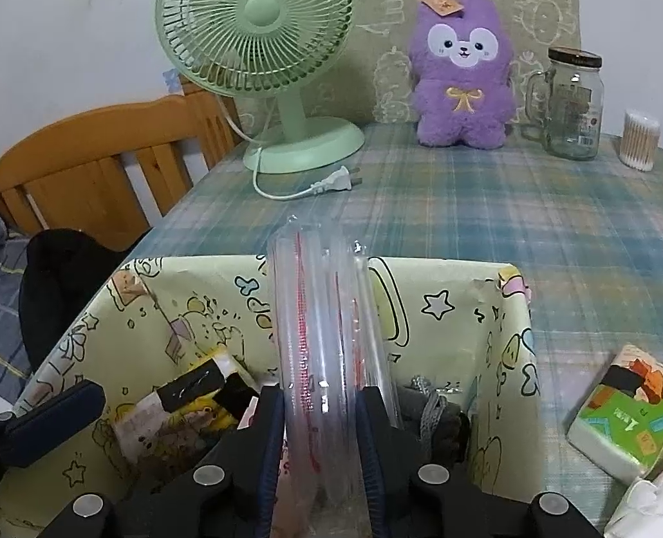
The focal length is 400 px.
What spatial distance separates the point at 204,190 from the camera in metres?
0.493

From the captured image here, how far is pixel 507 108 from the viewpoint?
1.464 feet

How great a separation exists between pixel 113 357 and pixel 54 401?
0.177ft

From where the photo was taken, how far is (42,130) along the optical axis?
0.692m

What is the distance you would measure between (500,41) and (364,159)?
0.806 feet

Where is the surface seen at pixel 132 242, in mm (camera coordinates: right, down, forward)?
(-467, -70, 854)

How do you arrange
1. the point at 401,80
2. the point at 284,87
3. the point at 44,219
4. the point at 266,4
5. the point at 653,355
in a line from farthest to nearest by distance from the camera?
the point at 44,219 > the point at 401,80 > the point at 284,87 > the point at 266,4 > the point at 653,355

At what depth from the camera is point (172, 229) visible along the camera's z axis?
42.6cm

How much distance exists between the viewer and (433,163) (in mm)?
454

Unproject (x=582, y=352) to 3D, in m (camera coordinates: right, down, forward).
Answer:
(0.164, 0.051, 0.217)

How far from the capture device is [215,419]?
17.5 centimetres

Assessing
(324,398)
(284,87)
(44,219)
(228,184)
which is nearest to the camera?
(324,398)

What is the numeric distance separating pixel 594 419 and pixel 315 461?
5.84 inches

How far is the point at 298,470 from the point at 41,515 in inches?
4.82

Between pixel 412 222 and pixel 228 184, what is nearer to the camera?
pixel 412 222

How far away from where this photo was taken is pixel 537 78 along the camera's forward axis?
18.92 inches

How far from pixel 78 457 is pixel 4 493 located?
0.148 feet

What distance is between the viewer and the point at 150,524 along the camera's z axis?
61mm

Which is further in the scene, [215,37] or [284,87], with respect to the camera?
[284,87]

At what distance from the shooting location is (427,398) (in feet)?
0.532

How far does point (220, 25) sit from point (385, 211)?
0.841 ft

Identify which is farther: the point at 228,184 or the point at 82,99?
the point at 82,99

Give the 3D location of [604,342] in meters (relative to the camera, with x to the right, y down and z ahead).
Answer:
(0.185, 0.045, 0.219)
